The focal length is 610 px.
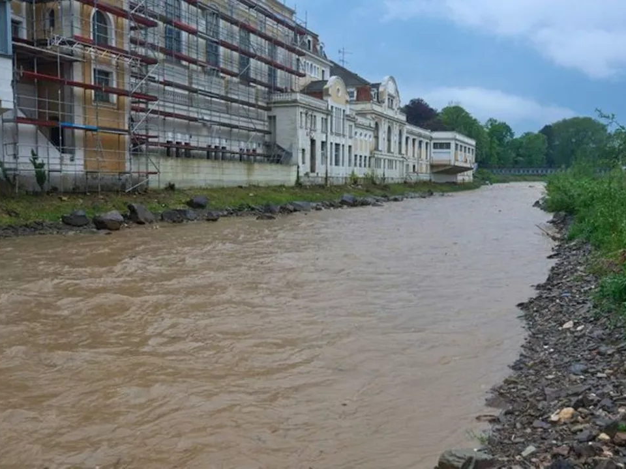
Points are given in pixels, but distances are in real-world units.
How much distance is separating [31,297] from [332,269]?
7.51m

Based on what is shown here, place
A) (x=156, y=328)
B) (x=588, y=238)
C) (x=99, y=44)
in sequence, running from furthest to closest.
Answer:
(x=99, y=44) → (x=588, y=238) → (x=156, y=328)

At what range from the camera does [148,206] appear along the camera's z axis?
96.1 feet

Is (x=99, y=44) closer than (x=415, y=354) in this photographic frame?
No

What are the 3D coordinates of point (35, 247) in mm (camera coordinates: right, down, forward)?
(-8915, 429, 19974)

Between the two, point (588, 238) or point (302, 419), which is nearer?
point (302, 419)

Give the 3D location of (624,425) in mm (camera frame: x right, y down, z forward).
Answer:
(2597, 1596, 4996)

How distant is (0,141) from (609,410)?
1010 inches

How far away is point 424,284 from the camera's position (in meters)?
14.4

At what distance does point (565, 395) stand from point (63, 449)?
504 centimetres

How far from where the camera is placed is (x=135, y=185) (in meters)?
31.9

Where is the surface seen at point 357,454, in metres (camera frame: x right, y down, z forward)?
(0.42, 2.10, 5.79)

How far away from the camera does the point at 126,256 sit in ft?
61.4

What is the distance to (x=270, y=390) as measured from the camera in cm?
754

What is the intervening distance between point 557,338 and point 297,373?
154 inches

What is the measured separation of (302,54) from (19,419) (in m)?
54.6

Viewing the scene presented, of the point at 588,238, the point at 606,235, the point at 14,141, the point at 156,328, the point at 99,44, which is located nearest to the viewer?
the point at 156,328

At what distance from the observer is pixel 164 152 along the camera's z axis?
125 feet

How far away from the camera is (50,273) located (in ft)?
51.5

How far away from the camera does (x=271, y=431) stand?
6.36 meters

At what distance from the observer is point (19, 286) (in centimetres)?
1408

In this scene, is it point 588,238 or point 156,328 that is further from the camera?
point 588,238

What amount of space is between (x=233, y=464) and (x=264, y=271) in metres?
10.8
